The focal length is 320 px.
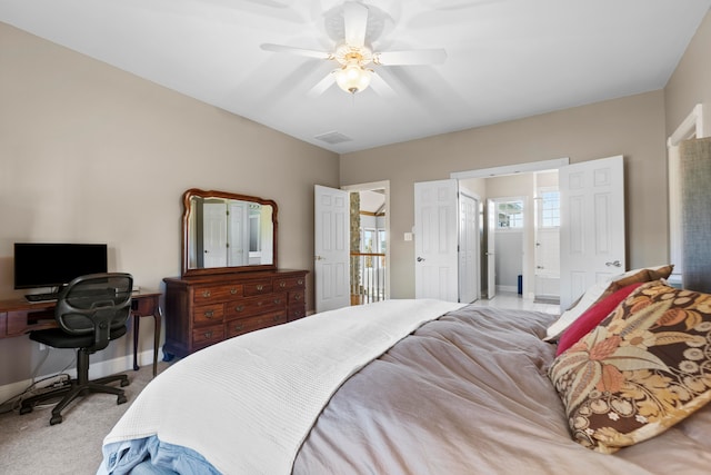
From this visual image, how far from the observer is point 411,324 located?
1742mm

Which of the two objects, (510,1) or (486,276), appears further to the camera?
(486,276)

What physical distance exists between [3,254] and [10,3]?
175 centimetres

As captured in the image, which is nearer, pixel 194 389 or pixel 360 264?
pixel 194 389

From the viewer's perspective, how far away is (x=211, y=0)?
2150mm

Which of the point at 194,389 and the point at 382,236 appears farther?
the point at 382,236

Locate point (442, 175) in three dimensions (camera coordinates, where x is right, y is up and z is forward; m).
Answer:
(1.27, 0.91, 4.73)

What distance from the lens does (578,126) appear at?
12.4ft

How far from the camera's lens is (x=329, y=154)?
5492mm

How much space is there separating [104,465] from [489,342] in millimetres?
1521

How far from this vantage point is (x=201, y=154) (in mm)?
3658

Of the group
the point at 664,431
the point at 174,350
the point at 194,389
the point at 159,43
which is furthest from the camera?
the point at 174,350

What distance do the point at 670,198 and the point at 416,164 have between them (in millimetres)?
2905

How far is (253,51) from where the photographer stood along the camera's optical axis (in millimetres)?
2693

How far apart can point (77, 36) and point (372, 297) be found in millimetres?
5283

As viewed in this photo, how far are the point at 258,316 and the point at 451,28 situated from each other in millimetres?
3213

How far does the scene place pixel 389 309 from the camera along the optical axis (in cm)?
200

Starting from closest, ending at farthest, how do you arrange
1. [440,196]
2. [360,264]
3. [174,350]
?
[174,350] < [440,196] < [360,264]

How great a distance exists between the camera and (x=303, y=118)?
4.10m

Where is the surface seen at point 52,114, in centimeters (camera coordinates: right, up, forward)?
(-248, 101, 265)

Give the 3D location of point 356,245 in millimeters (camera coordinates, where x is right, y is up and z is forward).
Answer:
(13, -181, 7535)

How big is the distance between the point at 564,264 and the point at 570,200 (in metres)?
0.73

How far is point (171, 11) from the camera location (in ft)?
7.41
